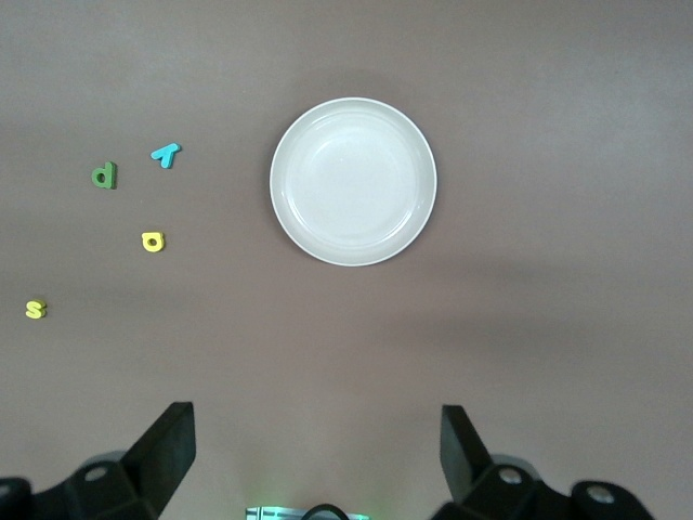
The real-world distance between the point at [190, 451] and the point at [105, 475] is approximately 4.2 centimetres.
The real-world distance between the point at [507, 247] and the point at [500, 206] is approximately 5.5 centimetres.
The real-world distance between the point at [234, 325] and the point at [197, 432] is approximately 18.3 centimetres.
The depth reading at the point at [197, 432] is 61.2 centimetres.
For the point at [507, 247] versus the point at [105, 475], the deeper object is the point at [507, 247].
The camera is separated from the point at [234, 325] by 56.9 centimetres.
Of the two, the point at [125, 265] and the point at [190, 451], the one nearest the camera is the point at [190, 451].
